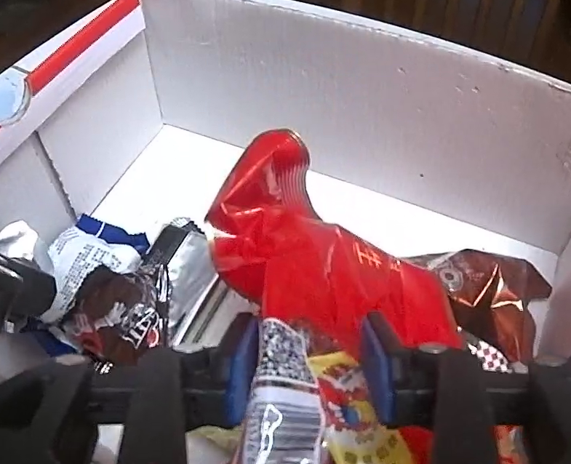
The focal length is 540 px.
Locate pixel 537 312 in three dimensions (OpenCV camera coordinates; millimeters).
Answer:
(138, 46, 275)

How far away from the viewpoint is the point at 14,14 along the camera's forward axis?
1925mm

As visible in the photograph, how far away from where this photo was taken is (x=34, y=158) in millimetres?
264

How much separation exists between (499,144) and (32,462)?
0.844ft

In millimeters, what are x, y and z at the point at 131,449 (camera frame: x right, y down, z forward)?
(-21, 29, 66)

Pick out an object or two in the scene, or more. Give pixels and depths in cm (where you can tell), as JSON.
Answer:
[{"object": "brown Oreo pack", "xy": [490, 278], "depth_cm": 22.6}, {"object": "red packet", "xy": [323, 257]}]

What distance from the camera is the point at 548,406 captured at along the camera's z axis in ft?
0.241

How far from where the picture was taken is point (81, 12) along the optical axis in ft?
6.256

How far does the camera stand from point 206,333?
0.270 meters

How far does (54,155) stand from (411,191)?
206 mm

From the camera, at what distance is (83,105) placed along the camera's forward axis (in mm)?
285

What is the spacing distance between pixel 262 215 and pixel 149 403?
0.409 ft

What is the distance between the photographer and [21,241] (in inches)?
8.61

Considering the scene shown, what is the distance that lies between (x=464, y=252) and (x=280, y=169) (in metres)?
0.097

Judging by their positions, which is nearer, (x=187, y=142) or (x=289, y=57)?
(x=289, y=57)

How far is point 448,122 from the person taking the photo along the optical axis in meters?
0.267

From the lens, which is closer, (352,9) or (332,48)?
(332,48)

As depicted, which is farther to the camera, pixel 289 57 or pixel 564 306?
pixel 289 57
